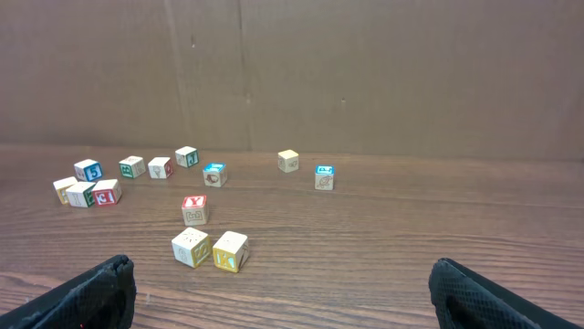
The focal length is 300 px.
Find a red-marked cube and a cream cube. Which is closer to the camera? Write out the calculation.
Red-marked cube: at (106, 192), depth ≈ 45.4 cm
Cream cube: at (192, 242), depth ≈ 33.5 cm
Compare the depths: 33.5 < 45.4
Closer: cream cube
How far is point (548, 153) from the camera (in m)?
0.576
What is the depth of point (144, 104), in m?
0.648
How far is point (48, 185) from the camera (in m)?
0.533
